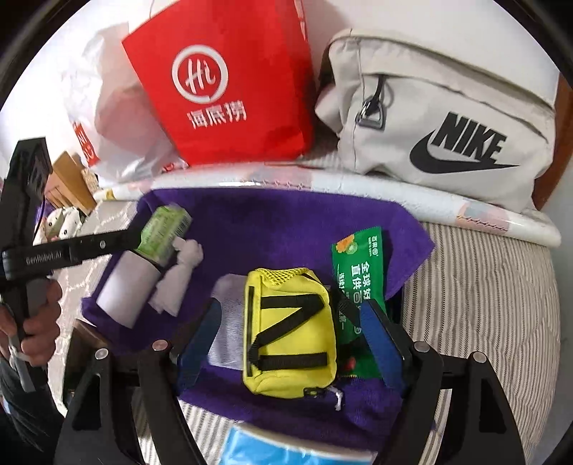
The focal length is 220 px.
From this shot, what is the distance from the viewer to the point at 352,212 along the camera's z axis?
0.205 metres

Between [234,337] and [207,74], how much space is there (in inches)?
11.51

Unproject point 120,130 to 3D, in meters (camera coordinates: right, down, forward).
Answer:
(-0.282, -0.187, 0.247)

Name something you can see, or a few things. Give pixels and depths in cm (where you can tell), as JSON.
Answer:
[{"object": "blue packet", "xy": [287, 447]}, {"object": "green snack packet", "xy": [358, 272], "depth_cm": 17.6}, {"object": "yellow pouch", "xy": [290, 333], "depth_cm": 16.0}, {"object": "grey Nike bag", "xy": [448, 118], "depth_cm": 15.1}]

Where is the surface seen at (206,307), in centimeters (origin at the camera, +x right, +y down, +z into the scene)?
(-4.1, 3.1, 9.8)

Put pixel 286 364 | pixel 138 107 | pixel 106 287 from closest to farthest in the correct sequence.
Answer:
pixel 286 364 → pixel 106 287 → pixel 138 107

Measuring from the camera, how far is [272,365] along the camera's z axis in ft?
0.471

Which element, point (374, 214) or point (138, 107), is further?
point (138, 107)

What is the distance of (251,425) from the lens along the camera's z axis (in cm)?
10.2

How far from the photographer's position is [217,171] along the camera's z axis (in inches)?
10.52

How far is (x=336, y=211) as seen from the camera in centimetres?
21.1

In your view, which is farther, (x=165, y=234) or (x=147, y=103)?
(x=147, y=103)

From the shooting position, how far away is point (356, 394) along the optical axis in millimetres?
134

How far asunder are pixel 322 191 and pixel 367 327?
0.495 feet

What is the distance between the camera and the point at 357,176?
0.224 meters

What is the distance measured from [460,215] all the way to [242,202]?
243 millimetres

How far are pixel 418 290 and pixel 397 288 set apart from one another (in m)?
0.052

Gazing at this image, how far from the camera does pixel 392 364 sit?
0.068 m
